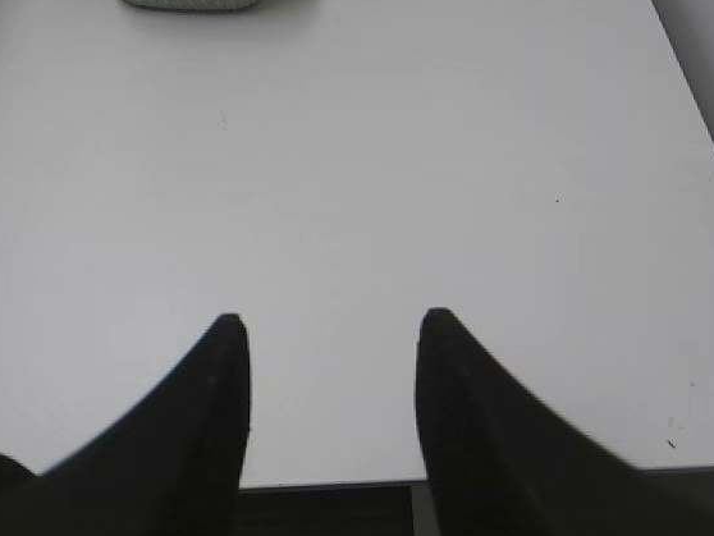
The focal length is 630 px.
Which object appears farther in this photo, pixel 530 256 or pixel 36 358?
pixel 530 256

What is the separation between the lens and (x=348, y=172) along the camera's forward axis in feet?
1.308

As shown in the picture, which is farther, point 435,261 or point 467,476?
point 435,261

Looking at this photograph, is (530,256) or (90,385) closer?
(90,385)

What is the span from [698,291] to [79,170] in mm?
379

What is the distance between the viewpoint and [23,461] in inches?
12.44

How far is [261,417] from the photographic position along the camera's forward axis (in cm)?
32.8

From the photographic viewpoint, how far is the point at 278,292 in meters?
0.359

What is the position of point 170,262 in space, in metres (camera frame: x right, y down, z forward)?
(-0.109, -0.003, 0.366)

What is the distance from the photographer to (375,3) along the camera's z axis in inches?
18.57

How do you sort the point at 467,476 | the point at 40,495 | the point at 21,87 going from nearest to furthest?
the point at 40,495 < the point at 467,476 < the point at 21,87

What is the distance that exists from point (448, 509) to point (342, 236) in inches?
11.08

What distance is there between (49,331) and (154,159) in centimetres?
12.4

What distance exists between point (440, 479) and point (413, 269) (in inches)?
10.41

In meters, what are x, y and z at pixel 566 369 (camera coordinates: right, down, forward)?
(0.111, 0.054, 0.343)

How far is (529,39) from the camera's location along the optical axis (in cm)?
45.7

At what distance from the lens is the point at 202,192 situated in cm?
38.9

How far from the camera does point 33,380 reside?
1.096 feet

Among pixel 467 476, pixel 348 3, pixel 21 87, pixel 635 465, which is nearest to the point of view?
pixel 467 476

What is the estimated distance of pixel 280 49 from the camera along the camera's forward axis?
44.8 centimetres

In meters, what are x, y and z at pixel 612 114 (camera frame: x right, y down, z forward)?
(0.172, -0.104, 0.425)

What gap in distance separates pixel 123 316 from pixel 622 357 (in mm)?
274

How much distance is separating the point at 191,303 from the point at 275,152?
0.115 metres
